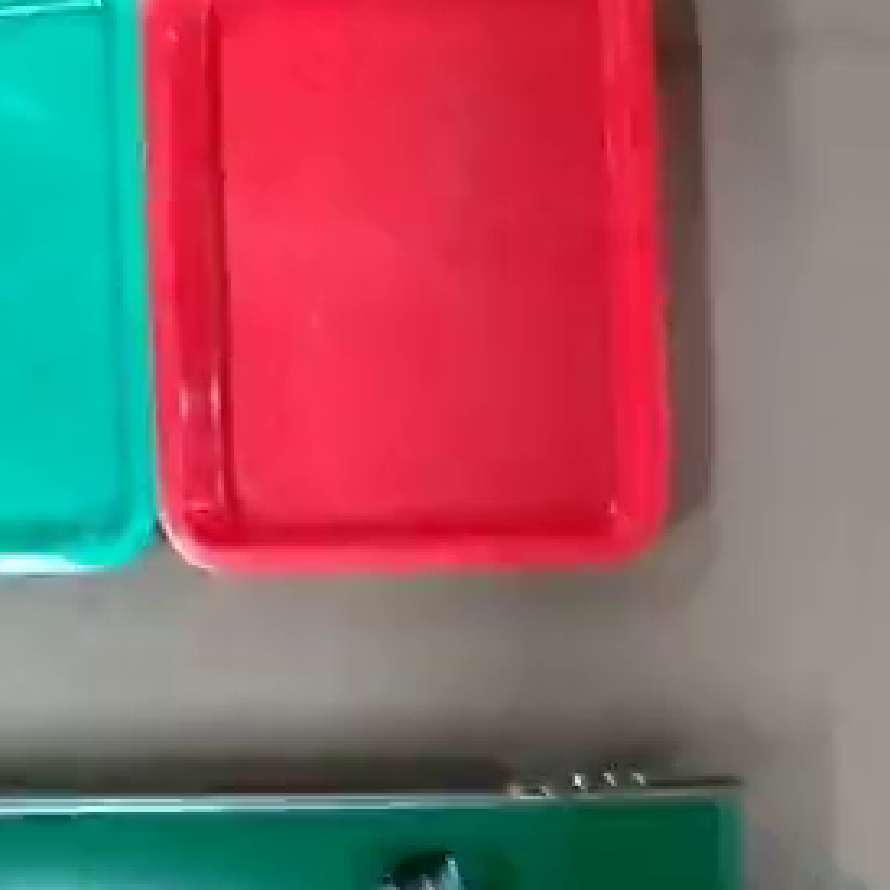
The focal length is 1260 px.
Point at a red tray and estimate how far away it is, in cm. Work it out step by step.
Location: (404, 209)
Edges: (154, 249), (657, 228)
Size in pixels = √((657 - 154)² + (249 - 228)²) = 503 px
True size ≈ 25.9 cm
Depth = focal length · true size / size in pixels = 1260 · 25.9 / 503 = 64.9 cm
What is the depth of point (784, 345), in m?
0.641
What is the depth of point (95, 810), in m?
0.617
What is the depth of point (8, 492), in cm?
69.0
